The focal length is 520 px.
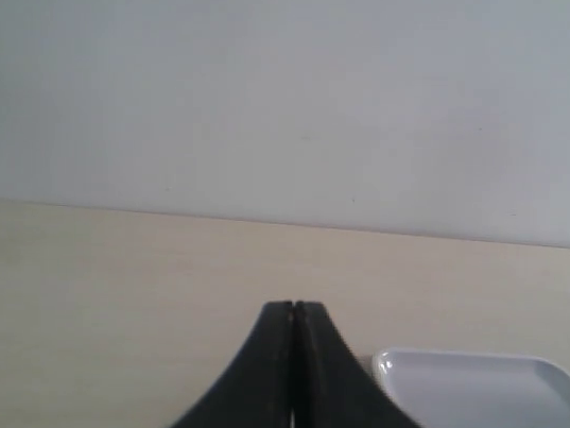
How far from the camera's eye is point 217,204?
708 millimetres

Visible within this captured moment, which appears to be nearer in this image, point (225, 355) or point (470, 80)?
point (225, 355)

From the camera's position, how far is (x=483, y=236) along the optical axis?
2.589 ft

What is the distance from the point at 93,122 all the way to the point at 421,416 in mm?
487

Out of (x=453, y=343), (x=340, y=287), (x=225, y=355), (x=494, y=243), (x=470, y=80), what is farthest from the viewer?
(x=494, y=243)

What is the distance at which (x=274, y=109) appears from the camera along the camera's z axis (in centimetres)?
66.2

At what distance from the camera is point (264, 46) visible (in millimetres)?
625

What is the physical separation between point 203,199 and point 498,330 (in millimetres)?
393

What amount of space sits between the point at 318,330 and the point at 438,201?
2.262 feet

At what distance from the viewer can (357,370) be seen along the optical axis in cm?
8.8

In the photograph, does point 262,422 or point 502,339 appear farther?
point 502,339

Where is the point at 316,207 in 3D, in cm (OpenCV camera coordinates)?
(4.5, -0.9, 73.3)

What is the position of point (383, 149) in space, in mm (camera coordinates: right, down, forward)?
(134, -88, 707)

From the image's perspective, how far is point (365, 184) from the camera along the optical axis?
0.73 metres

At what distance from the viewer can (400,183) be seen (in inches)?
28.88

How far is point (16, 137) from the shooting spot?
63.5 centimetres

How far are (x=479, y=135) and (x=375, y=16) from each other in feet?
0.73

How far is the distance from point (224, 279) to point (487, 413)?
28.3 cm

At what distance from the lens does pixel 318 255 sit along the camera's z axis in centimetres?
65.7

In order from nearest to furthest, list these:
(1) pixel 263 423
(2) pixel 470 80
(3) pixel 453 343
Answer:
(1) pixel 263 423 < (3) pixel 453 343 < (2) pixel 470 80

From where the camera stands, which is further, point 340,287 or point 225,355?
point 340,287

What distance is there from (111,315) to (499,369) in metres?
0.36

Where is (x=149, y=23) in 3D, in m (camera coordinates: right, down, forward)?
(-0.155, -0.216, 0.596)
